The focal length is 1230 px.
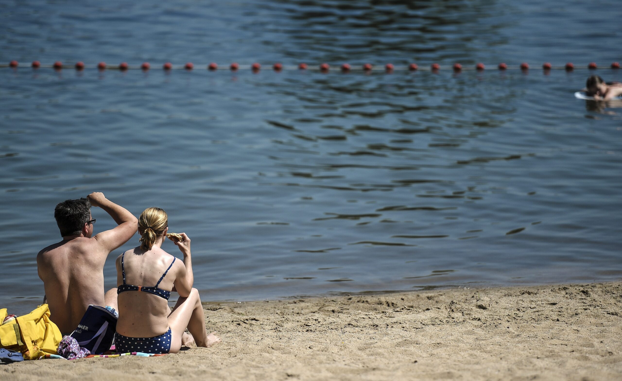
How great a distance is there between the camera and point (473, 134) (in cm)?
2612

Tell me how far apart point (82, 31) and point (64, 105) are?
21644 mm

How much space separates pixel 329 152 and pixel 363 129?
3028mm

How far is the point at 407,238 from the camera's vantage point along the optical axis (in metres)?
16.7

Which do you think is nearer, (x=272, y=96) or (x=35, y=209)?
(x=35, y=209)

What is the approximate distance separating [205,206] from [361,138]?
747cm

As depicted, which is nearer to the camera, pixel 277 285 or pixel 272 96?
pixel 277 285

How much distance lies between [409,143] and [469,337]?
1495 cm

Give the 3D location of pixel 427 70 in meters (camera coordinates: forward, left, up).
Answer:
(39.78, -3.76, 3.90)

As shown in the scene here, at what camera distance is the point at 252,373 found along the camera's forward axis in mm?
8484

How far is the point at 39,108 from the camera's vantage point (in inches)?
1133

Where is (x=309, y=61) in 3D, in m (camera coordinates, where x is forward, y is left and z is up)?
(42.00, 0.04, 4.41)

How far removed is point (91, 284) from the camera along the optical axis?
9.30 metres

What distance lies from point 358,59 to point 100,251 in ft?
111

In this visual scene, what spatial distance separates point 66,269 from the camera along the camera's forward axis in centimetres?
915

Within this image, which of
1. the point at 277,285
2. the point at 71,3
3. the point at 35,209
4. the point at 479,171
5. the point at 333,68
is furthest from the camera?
the point at 71,3

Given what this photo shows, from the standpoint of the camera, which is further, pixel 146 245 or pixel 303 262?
pixel 303 262

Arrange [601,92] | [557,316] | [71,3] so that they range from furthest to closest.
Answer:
[71,3] → [601,92] → [557,316]

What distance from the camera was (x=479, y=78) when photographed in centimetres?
3762

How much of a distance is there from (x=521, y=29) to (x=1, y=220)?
39171 mm

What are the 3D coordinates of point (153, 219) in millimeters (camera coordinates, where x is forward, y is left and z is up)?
(8805, 1130, -208)

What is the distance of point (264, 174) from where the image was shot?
2191 centimetres

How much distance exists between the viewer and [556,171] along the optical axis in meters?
21.8
